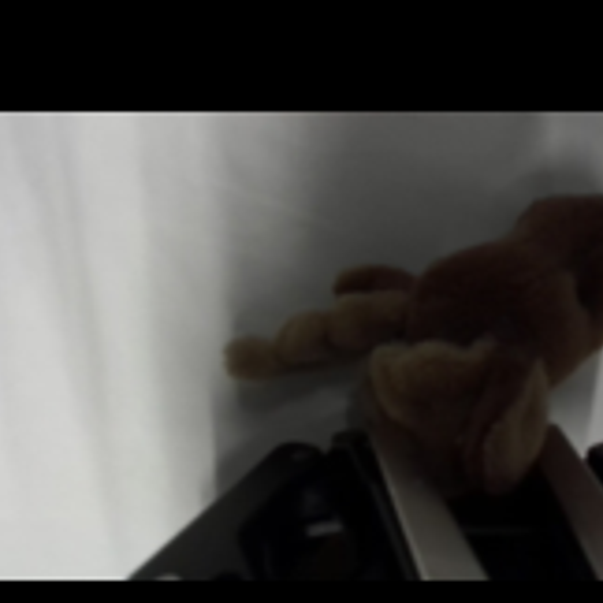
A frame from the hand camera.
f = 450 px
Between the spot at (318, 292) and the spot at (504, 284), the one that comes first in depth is the spot at (504, 284).
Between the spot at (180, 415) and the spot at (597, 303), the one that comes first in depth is the spot at (597, 303).
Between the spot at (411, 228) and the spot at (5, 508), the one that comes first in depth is the spot at (411, 228).
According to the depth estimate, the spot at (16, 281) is 7 inches from the camera.
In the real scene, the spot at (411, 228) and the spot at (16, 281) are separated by 5 inches, point to point.
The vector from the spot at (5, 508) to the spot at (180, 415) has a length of 3 inches.
